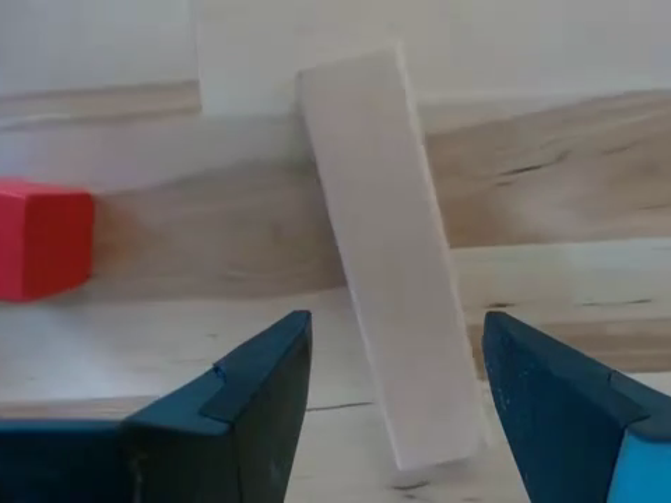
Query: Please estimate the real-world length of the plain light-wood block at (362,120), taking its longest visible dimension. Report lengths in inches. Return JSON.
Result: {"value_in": 5.1}
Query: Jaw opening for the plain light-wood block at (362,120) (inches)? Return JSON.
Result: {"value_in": 1.2}
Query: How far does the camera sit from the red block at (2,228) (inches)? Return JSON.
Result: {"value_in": 4.6}
